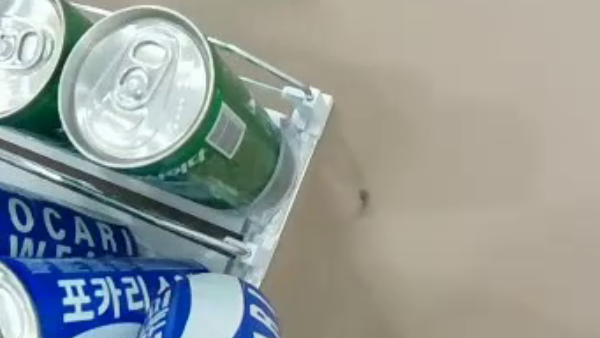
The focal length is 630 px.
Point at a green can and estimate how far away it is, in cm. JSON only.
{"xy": [155, 108], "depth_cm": 18.6}
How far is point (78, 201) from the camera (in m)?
0.347
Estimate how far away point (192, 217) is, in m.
0.325
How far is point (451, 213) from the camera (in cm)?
29.4
